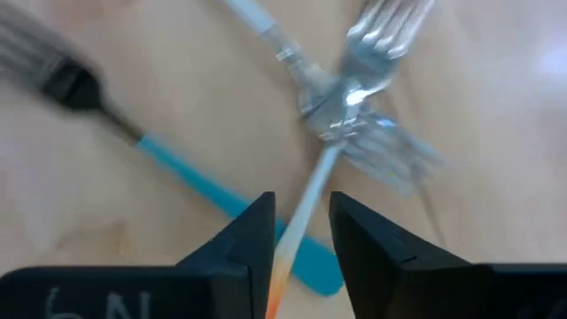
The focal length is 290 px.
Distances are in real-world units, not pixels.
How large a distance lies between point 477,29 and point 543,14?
3.4 centimetres

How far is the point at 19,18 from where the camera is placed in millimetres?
134

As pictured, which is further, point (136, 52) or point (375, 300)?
point (136, 52)

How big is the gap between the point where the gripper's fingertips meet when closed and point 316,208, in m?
0.027

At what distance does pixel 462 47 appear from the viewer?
0.139 m

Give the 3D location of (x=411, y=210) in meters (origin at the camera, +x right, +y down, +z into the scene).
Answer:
(0.061, 0.026, 0.136)

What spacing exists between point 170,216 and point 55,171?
0.187ft

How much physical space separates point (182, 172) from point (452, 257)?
108 millimetres

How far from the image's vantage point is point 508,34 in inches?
5.52

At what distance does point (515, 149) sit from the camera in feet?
0.455

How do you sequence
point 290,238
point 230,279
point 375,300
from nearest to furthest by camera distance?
point 230,279 < point 375,300 < point 290,238

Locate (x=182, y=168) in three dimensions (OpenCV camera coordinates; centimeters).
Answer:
(-4.5, 0.6, 13.1)

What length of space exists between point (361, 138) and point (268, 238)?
0.257ft

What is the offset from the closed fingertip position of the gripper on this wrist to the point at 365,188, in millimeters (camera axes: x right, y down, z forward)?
(29, -4, 27)

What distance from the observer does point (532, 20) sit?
14.1cm

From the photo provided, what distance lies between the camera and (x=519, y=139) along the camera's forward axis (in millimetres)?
139

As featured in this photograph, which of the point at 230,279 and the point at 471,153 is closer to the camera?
the point at 230,279

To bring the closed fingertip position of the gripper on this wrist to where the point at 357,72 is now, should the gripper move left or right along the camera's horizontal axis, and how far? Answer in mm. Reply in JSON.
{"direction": "right", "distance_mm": 25}

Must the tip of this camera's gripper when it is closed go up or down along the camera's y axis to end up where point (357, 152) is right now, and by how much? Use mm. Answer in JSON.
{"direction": "up", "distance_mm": 20}

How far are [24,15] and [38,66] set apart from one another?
25 millimetres

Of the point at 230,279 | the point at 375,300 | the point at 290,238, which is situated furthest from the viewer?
the point at 290,238

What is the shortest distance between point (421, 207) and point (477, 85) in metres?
0.065

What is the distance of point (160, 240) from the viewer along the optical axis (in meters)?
0.133

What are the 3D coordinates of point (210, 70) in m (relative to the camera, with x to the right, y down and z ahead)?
(-0.033, -0.040, 0.135)

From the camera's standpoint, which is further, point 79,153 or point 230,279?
point 79,153

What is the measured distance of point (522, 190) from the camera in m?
0.138

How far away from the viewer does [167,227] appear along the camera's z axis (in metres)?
0.133
